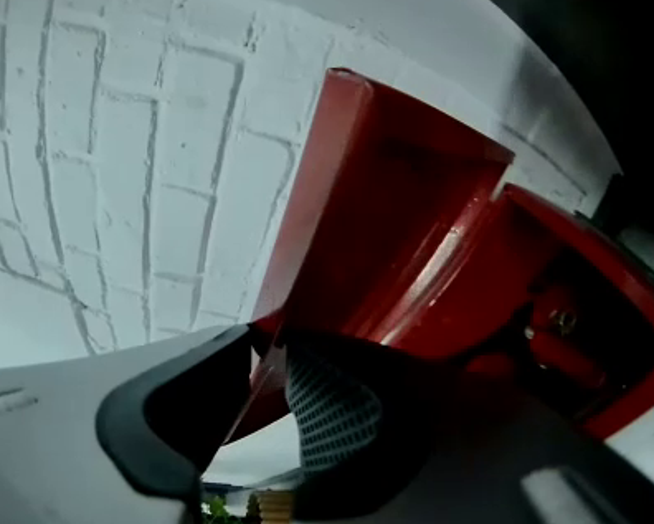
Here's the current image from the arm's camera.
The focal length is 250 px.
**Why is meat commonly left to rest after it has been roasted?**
Resting allows the meat to retain more of its juices when it is carved.

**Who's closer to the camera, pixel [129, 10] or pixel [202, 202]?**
Pixel [129, 10]

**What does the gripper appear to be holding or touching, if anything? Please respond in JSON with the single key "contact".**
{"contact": "edge of a glossy red panel"}

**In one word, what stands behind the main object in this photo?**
Wall

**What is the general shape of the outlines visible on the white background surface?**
The outlines are roughly rectangular.

